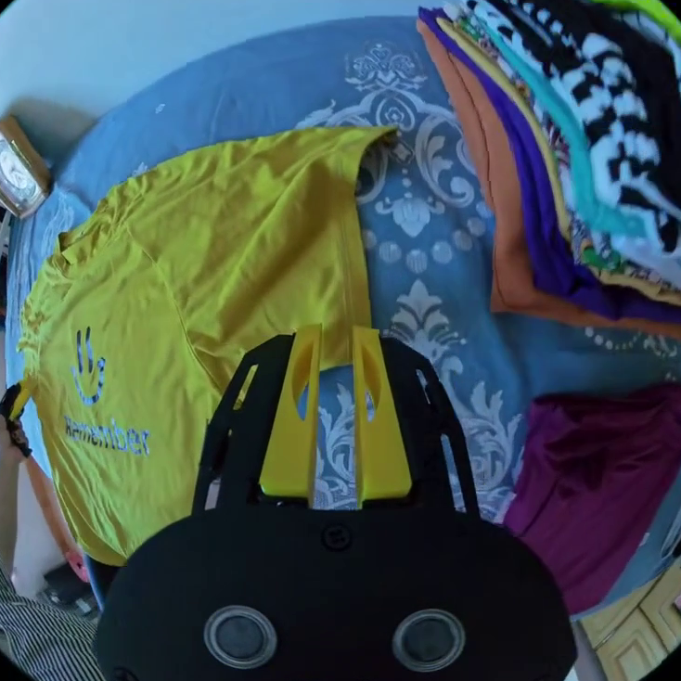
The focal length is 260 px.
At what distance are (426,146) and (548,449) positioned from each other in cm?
41.4

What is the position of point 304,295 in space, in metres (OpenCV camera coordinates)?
(-0.044, -0.055, 0.316)

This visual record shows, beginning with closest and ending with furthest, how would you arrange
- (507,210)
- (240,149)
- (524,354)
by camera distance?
(507,210)
(524,354)
(240,149)

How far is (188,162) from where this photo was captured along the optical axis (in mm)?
356

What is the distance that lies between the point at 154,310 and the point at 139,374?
0.391ft

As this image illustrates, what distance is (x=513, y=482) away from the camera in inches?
10.52

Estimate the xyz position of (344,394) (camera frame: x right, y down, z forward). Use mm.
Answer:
(5, 65, 307)

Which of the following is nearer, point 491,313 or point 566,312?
point 566,312

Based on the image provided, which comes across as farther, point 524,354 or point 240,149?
point 240,149

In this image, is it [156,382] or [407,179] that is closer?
[407,179]

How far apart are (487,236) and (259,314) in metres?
0.308

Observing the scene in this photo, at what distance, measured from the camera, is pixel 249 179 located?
13.19 inches

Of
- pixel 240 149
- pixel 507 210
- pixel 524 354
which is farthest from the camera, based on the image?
pixel 240 149

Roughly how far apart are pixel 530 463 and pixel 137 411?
603 mm

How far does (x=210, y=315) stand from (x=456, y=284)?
325 mm

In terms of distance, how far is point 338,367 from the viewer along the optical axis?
0.309m

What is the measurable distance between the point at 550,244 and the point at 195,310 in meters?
0.435

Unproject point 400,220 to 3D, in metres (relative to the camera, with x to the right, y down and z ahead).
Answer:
(0.075, -0.149, 0.299)

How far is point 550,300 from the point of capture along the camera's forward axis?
19.8 centimetres

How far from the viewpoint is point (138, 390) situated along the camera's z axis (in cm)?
37.7

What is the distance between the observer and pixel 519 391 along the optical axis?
0.883 ft

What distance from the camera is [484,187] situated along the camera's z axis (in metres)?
0.234

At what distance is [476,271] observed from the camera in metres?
0.280
